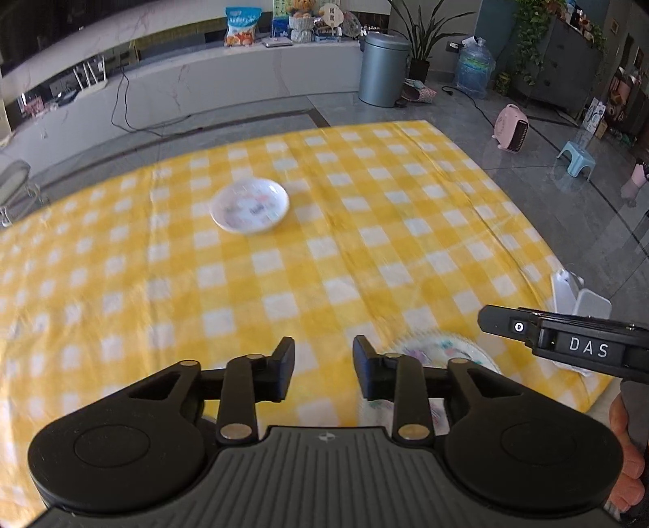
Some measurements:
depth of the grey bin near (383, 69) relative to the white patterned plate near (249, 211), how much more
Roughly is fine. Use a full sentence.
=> Relative to the white patterned plate near (249, 211), the grey bin near (383, 69) is further back by 91cm.
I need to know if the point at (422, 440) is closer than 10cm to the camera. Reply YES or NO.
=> YES.
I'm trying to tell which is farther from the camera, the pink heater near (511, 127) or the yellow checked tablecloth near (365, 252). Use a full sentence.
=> Between the pink heater near (511, 127) and the yellow checked tablecloth near (365, 252), the one lying at greater depth is the pink heater.
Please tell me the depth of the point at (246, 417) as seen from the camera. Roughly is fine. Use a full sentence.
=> The estimated depth of the point at (246, 417) from the camera is 6cm.
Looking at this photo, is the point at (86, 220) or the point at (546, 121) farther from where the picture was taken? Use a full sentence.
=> Given the point at (86, 220) and the point at (546, 121), the farther one from the lens is the point at (546, 121).
